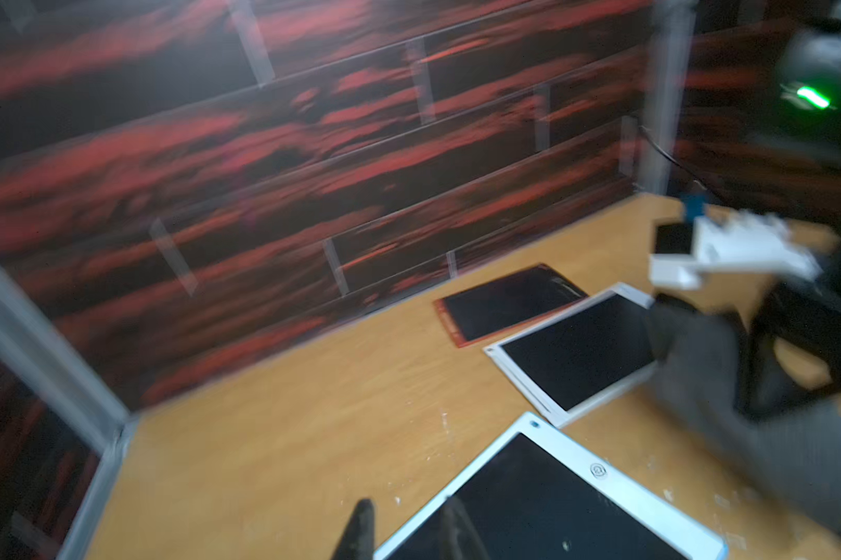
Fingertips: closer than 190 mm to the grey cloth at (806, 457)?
No
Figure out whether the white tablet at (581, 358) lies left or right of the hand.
right
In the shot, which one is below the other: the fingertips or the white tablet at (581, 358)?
The fingertips
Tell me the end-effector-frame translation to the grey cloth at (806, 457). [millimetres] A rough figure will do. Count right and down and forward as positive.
(251, 82, 91)
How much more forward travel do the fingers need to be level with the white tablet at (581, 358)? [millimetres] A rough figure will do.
306
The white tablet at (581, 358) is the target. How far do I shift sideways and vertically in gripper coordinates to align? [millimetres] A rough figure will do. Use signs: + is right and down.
(228, 155)
